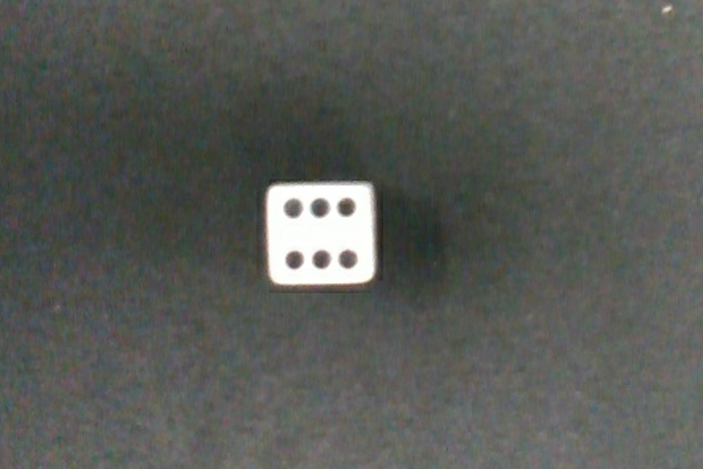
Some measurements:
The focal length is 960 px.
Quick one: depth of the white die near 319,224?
Approximately 152mm.
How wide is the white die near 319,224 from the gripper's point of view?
Approximately 17mm.
